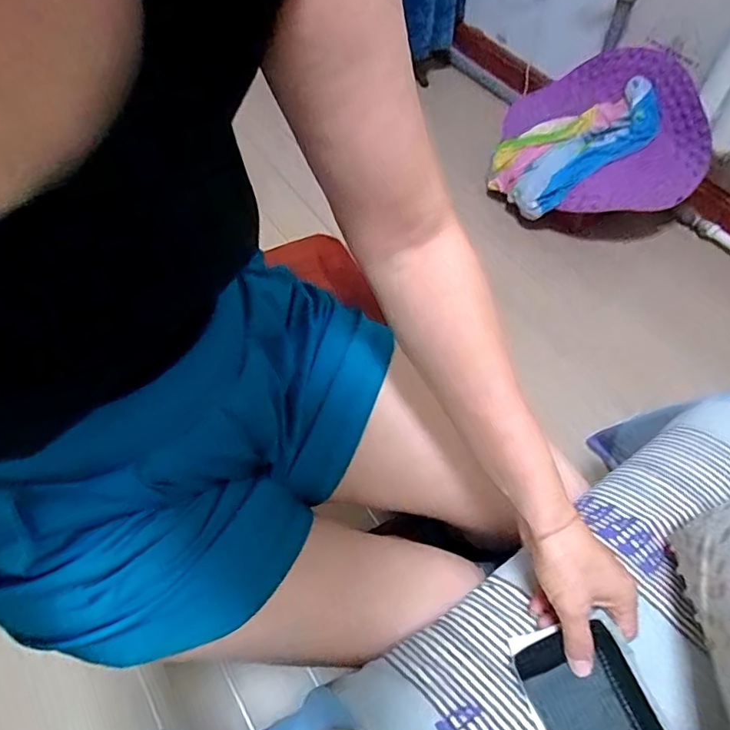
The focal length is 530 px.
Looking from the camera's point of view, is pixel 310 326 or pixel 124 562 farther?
pixel 310 326

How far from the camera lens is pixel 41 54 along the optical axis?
0.187 metres

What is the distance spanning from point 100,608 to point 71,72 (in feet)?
1.191

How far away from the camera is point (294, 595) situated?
1.521 ft

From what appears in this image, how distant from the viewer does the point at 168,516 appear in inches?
16.32

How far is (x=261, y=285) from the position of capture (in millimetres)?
484

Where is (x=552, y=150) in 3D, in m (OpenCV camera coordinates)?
(0.505, -0.573, 1.418)

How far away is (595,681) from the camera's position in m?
0.367

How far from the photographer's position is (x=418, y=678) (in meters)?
0.404

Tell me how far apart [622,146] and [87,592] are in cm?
159.8

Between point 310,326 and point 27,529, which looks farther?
point 310,326

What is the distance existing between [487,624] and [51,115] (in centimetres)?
43.1

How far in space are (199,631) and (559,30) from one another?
1960mm

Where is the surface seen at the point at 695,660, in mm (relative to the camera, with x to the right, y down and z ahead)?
(255, 228, 399)

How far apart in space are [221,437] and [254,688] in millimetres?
651

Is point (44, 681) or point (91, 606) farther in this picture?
point (44, 681)

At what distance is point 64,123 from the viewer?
207 millimetres

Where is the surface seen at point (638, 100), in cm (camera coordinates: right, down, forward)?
(75.0, -72.3, 144.2)

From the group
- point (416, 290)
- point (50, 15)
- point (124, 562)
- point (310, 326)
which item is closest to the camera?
point (50, 15)

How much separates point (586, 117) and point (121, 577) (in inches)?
60.17

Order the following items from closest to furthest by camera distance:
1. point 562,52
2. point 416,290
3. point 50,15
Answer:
point 50,15 → point 416,290 → point 562,52

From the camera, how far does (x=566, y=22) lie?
5.439 ft

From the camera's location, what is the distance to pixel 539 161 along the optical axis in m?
1.428
